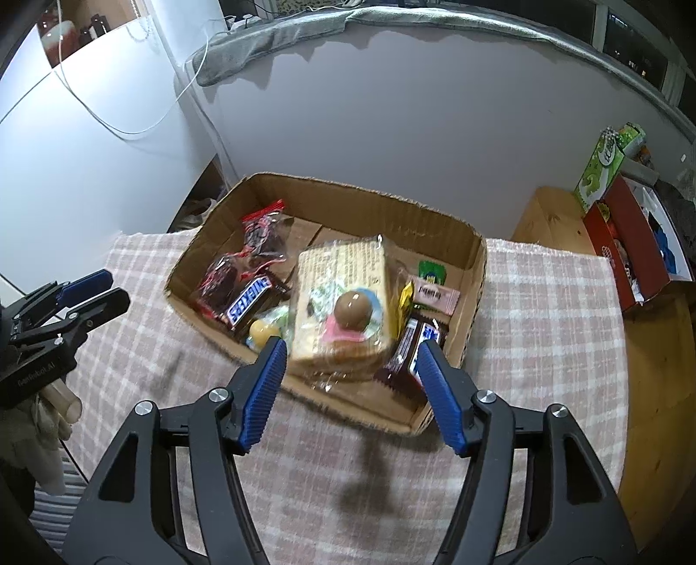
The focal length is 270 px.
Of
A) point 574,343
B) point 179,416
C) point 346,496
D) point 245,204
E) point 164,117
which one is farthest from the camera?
point 164,117

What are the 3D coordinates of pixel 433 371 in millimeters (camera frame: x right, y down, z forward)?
(32, 37, 94)

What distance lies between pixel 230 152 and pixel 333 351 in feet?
2.410

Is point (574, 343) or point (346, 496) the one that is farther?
point (574, 343)

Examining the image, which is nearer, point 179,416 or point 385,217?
point 179,416

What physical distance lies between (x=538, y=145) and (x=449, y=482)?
2.359 ft

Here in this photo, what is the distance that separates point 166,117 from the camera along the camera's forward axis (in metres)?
0.458

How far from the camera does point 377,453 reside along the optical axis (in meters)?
0.180

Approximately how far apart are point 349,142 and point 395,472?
0.672 m

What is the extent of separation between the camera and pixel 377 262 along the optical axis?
0.216 metres

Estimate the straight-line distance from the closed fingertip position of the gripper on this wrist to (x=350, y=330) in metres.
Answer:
0.052

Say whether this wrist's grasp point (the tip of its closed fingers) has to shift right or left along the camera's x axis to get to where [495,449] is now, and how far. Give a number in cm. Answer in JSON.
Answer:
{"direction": "right", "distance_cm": 3.6}

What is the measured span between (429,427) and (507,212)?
75.7 cm

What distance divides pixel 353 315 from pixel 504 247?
0.190m

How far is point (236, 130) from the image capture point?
24.09 inches

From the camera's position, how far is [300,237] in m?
0.287

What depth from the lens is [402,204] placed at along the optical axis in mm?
223

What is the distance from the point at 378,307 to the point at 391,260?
0.050m

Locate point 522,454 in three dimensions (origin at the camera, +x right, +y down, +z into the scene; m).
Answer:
(0.147, 0.153, 0.153)

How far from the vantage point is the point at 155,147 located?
454 mm

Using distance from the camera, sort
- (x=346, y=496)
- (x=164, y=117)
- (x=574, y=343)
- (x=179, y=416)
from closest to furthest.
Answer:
(x=179, y=416), (x=346, y=496), (x=574, y=343), (x=164, y=117)

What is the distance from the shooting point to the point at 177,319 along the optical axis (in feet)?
0.875

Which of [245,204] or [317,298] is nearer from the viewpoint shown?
[317,298]

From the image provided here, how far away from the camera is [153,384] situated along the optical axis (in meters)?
0.229

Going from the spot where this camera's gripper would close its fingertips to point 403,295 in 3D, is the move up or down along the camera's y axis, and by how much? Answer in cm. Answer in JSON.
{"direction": "up", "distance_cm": 2.0}

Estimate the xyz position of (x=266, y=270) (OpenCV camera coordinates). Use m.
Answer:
(-0.082, -0.004, 0.260)

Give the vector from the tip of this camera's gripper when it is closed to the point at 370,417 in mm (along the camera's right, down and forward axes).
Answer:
(12, 52, 20)
